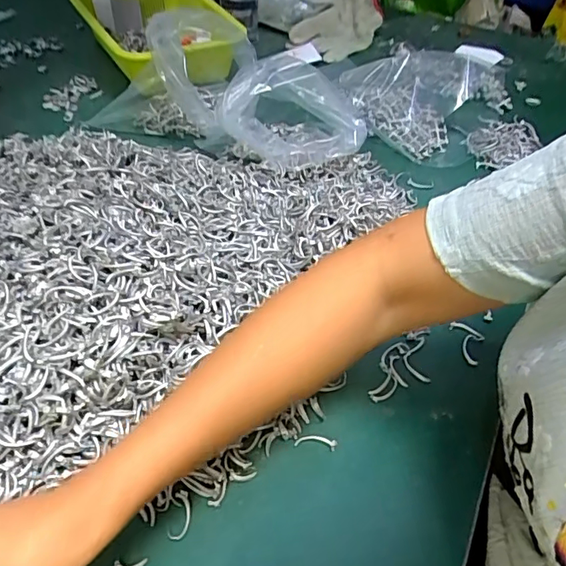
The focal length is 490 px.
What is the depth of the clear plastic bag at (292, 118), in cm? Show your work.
Opposite edges: (232, 79), (355, 153)
Physical span ~ 17.0 cm
Span in the image = sqrt((355 - 232)**2 + (153 - 79)**2) = 144 px
Depth = focal length * physical span / span in the image = 490 * 17.0 / 144 = 57.8 cm
